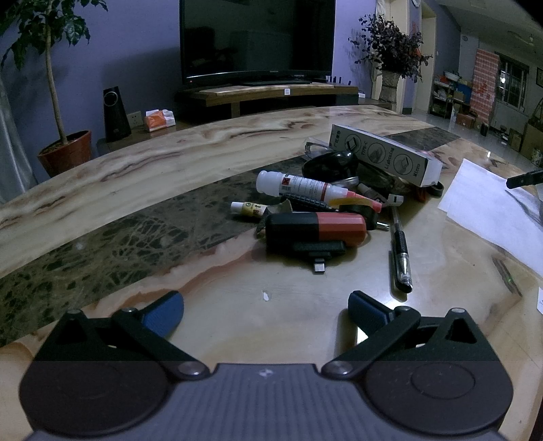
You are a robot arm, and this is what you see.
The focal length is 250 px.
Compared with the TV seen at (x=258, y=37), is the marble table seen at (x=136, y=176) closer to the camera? yes
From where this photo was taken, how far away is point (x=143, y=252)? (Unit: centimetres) 19.5 centimetres.
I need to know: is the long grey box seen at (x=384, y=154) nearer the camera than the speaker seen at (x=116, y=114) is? yes
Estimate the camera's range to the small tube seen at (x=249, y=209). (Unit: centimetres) Approximately 22.6 centimetres.
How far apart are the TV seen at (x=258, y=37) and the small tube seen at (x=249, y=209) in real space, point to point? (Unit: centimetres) Somewhere around 130.5 centimetres.
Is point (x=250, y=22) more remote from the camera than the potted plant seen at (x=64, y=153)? yes
